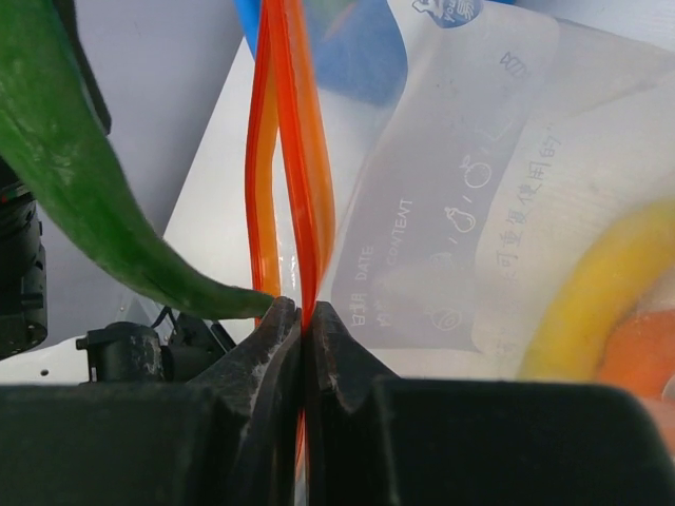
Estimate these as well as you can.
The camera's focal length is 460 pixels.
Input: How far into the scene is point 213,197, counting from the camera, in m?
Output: I'd say 0.607 m.
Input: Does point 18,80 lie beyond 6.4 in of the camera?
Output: No.
